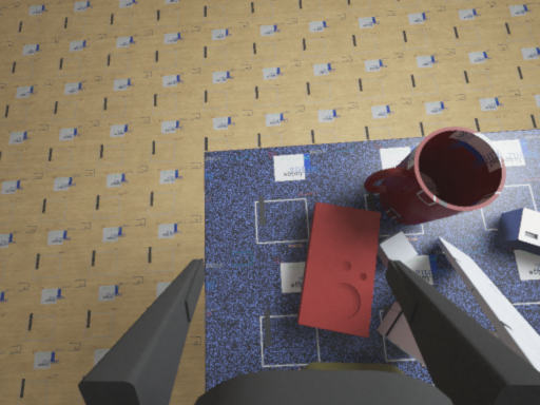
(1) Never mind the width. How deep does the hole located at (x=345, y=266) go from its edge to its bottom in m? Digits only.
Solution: 0.003
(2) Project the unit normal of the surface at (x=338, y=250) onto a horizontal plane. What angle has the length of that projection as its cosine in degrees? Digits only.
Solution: 90
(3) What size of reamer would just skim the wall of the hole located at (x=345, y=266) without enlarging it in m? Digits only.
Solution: 0.012
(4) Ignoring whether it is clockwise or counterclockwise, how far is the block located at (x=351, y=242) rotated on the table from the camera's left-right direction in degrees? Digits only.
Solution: 80
